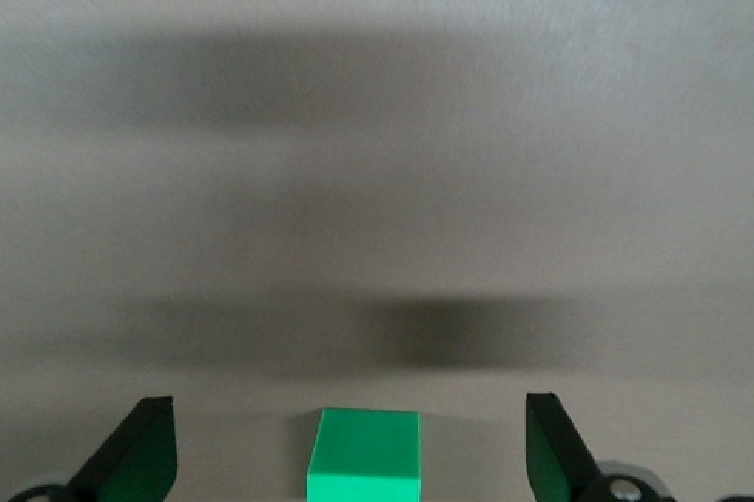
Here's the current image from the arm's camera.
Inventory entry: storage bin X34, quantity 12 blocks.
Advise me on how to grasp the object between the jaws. Center it, then close gently on opposite sides.
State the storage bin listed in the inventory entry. X34
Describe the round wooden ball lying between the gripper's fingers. The object between the fingers is not a round wooden ball but a green block with flat faces.
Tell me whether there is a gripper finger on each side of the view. Yes, there is.
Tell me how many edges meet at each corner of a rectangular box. Three edges meet at each corner of a rectangular box.
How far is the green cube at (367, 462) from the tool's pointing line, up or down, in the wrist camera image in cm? Jog 2.8 cm down.
